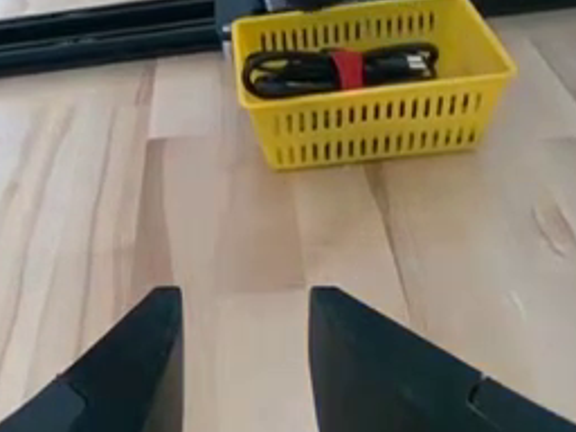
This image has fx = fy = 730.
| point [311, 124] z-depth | 42.5 centimetres. |
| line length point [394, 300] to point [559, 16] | 32.3 centimetres. |
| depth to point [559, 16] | 57.9 centimetres. |
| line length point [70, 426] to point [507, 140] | 43.1 centimetres. |
